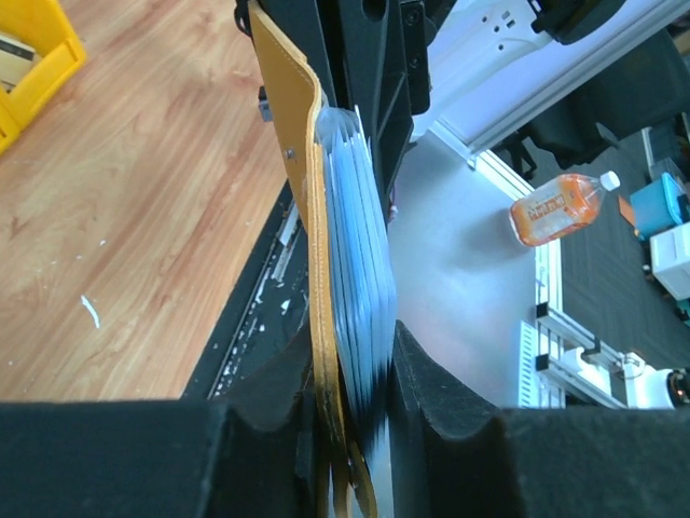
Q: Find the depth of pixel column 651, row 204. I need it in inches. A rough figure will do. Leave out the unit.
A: 148
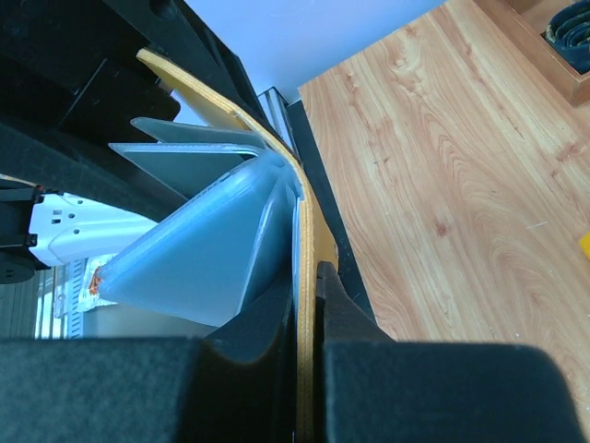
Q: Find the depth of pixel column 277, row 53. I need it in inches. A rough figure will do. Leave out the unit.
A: 26
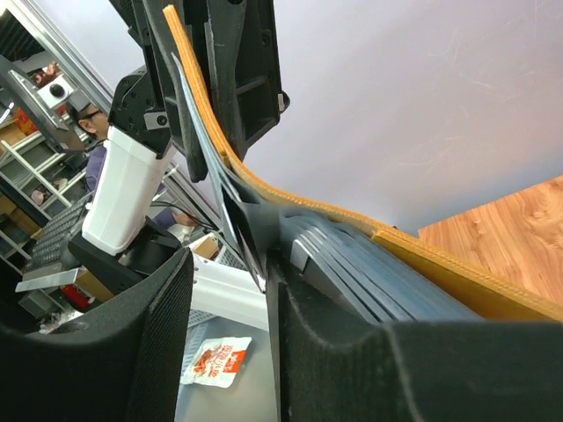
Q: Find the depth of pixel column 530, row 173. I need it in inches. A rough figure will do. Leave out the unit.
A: 25
